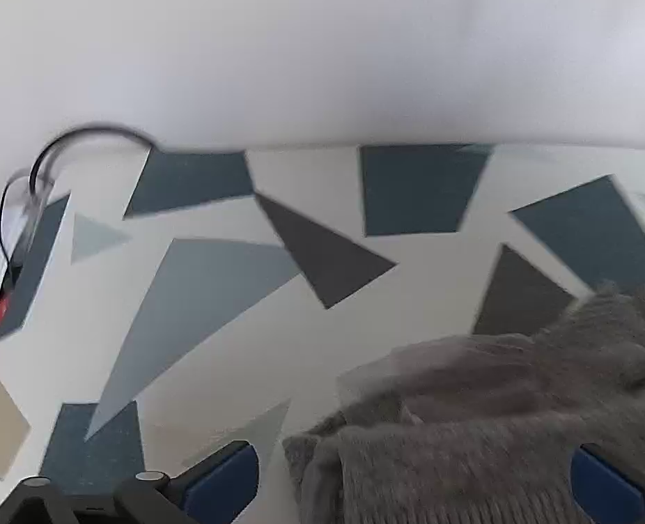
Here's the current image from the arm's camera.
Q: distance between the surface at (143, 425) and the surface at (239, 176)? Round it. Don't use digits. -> Twenty-one centimetres.
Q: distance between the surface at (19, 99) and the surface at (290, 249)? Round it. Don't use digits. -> Thirty-one centimetres.
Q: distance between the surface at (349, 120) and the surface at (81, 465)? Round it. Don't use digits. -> Thirty-two centimetres.
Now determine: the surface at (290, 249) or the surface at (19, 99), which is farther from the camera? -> The surface at (19, 99).
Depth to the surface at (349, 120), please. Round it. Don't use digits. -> Forty-one centimetres.
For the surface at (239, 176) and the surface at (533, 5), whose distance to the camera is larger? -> The surface at (239, 176).
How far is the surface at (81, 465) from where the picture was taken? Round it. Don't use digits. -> Twenty-four centimetres.
